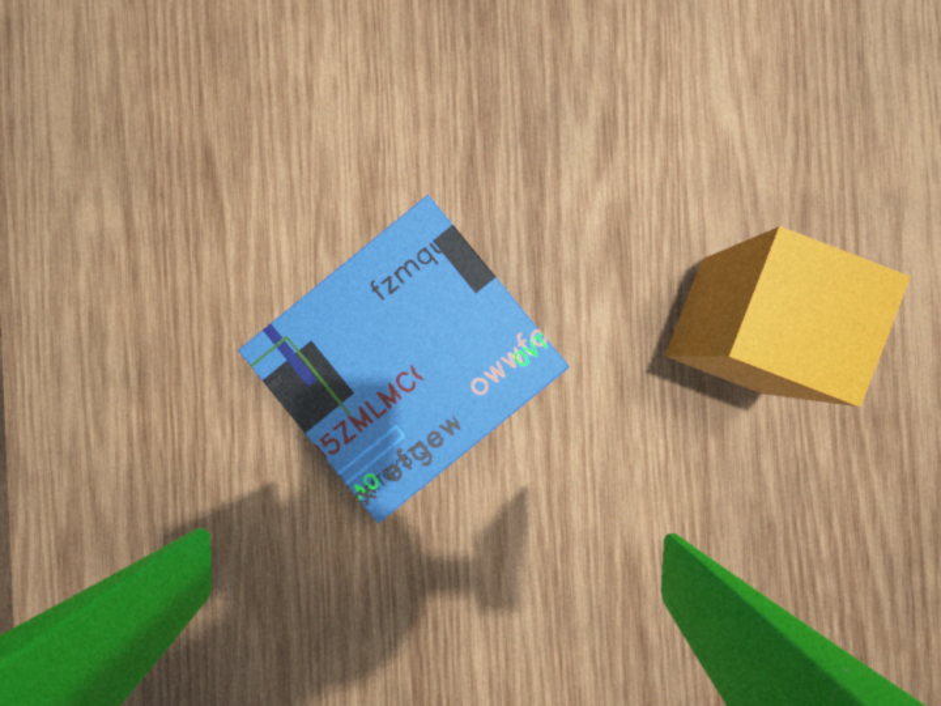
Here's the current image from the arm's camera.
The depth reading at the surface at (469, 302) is 16 cm.
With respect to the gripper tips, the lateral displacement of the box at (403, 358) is 2 cm left.
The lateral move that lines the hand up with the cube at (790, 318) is 11 cm right.
